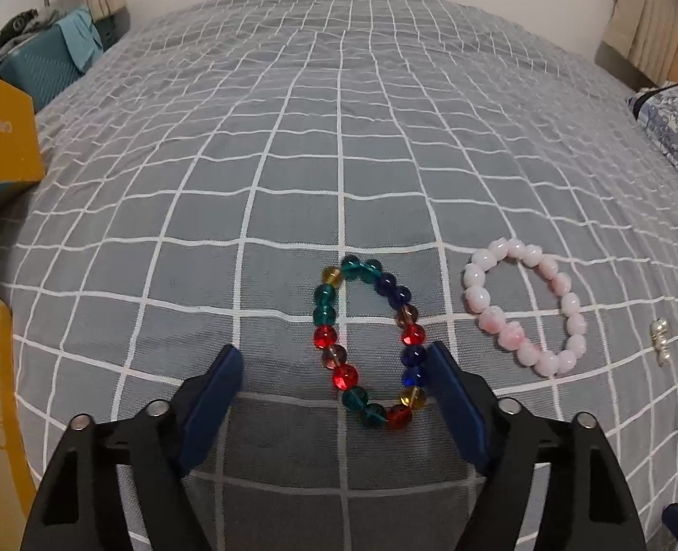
### Estimate how far from the lens the spot at <188, 427> is. In centimeters, please. Leave out the unit.
6

### Looking at this photo, is the spot at <508, 390> or the spot at <453, 407> farther from where the picture was taken?
spot at <508, 390>

### How far is the spot at <253, 93> from me, looking through this camera, in centimeters? Leave out the unit.
26

### camera to the spot at <274, 352> distance pls
In centimeters, please. Leave out the unit.
11

### Give the depth of the spot at <472, 425> relative to the camera. In centimeters, please. Leave out the unit.
7

